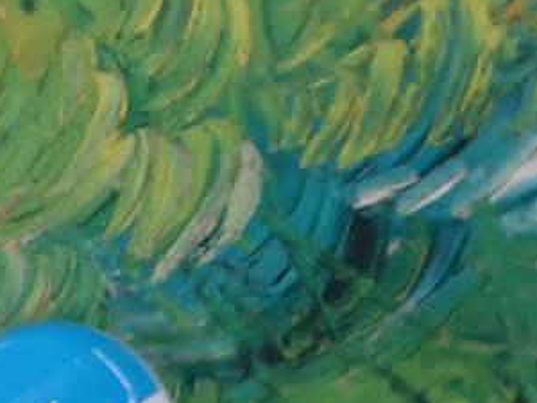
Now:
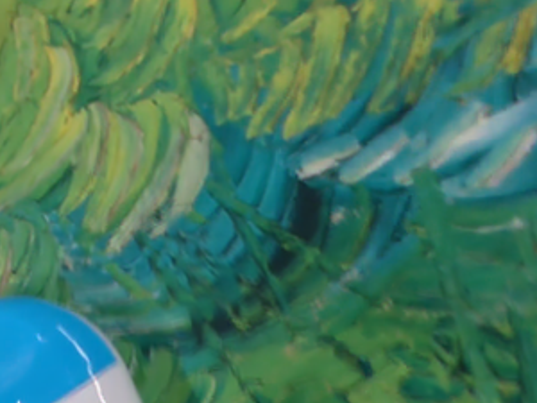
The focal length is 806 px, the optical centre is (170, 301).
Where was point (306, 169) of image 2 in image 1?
[362, 199]
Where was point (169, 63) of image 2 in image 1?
[222, 91]
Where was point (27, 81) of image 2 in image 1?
[73, 105]
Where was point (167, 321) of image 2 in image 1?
[213, 351]
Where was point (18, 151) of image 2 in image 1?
[61, 174]
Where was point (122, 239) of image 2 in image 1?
[167, 266]
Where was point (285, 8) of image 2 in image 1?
[342, 39]
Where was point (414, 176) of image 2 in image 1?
[472, 209]
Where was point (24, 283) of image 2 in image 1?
[63, 309]
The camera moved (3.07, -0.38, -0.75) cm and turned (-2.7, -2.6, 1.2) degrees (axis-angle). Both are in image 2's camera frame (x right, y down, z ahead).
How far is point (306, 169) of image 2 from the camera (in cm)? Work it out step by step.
In image 1: (362, 199)
Lens distortion: small
Without the rotation = (362, 199) rotated by (2.7, 2.6, -1.2) degrees = (400, 154)
Parallax in x = 400 - 306 = 94 px
Pixels from centre = 400 - 170 = 230 px
Depth = (focal length · move right - pixels from centre · move ahead) / parallax = (806 · 3.07 - 230 · (-0.75)) / 94 = (2474.42 - (-172.5)) / 94 = 2646.92 / 94 = 28.2 cm
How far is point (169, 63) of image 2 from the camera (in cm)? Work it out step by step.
In image 1: (222, 91)
Lens distortion: small
Without the rotation = (222, 91) rotated by (2.7, 2.6, -1.2) degrees = (255, 48)
Parallax in x = 255 - 169 = 86 px
Pixels from centre = 255 - 170 = 85 px
Depth = (focal length · move right - pixels from centre · move ahead) / parallax = (806 · 3.07 - 85 · (-0.75)) / 86 = (2474.42 - (-63.75)) / 86 = 2538.17 / 86 = 29.5 cm
